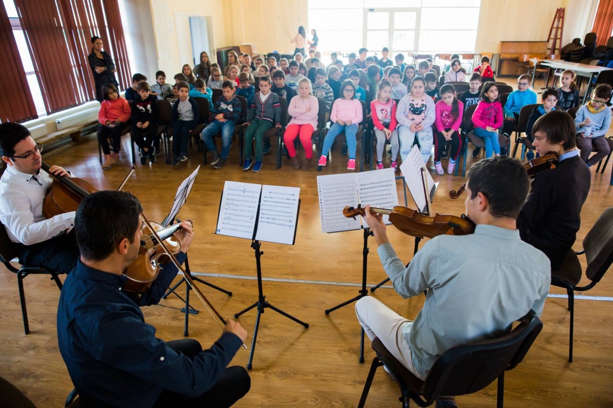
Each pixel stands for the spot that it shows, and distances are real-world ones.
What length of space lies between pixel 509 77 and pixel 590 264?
11.6m

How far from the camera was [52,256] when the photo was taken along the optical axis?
2178mm

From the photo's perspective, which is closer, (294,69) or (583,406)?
(583,406)

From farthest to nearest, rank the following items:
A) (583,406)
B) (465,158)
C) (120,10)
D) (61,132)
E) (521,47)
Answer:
(521,47), (120,10), (61,132), (465,158), (583,406)

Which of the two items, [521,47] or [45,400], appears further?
[521,47]

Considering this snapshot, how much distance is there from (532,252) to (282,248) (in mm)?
2135

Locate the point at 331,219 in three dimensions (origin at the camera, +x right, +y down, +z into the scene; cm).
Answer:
(13, 8, 206)

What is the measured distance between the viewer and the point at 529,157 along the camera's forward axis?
483 centimetres

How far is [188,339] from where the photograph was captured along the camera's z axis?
1.67m

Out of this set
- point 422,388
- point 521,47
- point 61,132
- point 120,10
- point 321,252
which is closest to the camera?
point 422,388

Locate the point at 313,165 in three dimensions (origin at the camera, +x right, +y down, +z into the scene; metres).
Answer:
(0.10, -0.50, 4.96)

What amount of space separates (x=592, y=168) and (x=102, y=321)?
5429 millimetres

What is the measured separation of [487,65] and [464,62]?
5489mm

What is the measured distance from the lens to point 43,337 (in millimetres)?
2258

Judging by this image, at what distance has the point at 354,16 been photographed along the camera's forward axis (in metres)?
12.2

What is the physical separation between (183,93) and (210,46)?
636 centimetres

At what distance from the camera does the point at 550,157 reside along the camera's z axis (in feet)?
6.83

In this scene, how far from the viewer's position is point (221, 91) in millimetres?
5363

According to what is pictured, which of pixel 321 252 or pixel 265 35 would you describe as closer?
pixel 321 252

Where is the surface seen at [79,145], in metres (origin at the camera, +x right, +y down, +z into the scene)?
(-3.41, -0.88, 5.78)

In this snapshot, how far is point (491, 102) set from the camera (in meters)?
4.45

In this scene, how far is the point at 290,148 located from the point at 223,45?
26.4 ft

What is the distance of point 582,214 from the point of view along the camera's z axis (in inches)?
139
